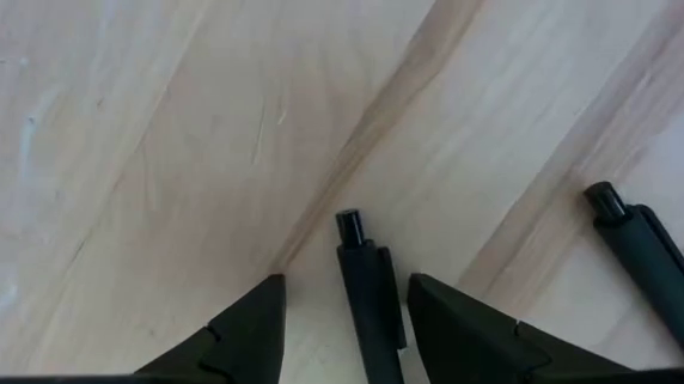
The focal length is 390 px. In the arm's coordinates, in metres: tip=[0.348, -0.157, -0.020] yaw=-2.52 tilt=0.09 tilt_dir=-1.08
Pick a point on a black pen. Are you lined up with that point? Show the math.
Black pen: pixel (374, 317)
Where the gripper would land: (345, 287)
Offset right in the picture ~ 0.005 m
Offset up in the picture ~ 0.000 m
Picture right, in the arm's axes = (cos(yaw), sin(yaw)) = (cos(-2.52), sin(-2.52)) = (-0.813, -0.582)
Picture up, in the arm's axes = (-sin(yaw), cos(yaw)) = (0.582, -0.813)
Move = offset right * picture right + offset up * picture up = 0.005 * (-0.813, -0.582) + 0.000 * (0.582, -0.813) = (-0.004, -0.003) m
Goal = tip + move = (0.348, -0.157) + (-0.004, -0.003) = (0.344, -0.160) m
Length of the move = sqrt((-0.004)**2 + (-0.003)**2) = 0.005 m
Lined up (within 0.02 m)? 0.005 < 0.02, so yes
